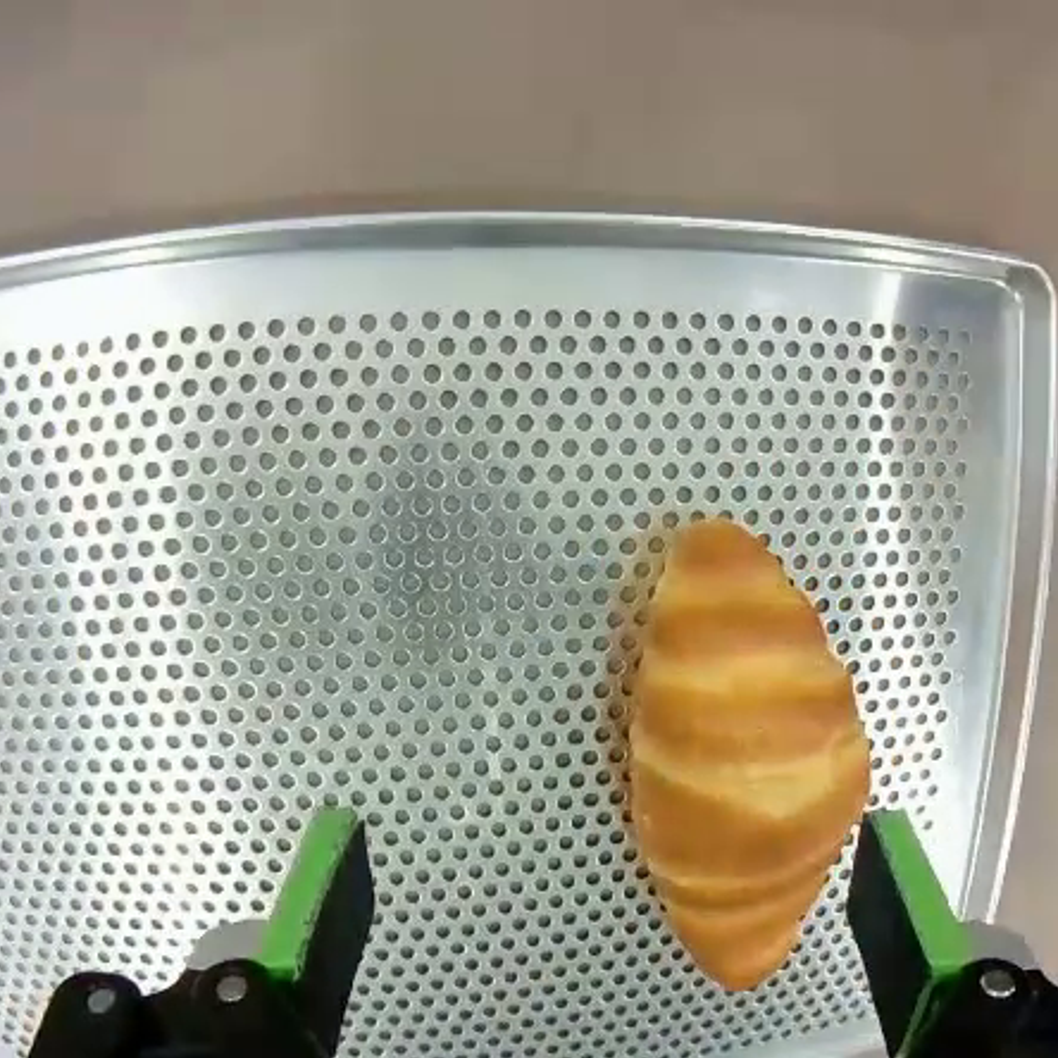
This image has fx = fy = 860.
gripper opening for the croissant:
7 cm
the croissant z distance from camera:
21 cm
